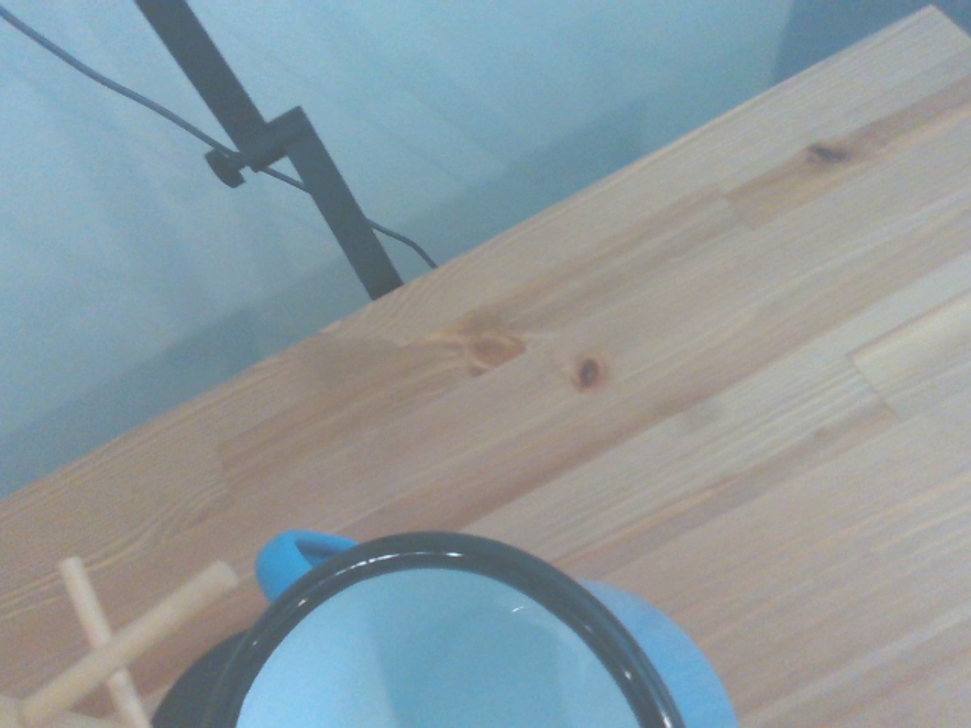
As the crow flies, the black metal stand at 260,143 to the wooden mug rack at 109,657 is 16.8 inches.
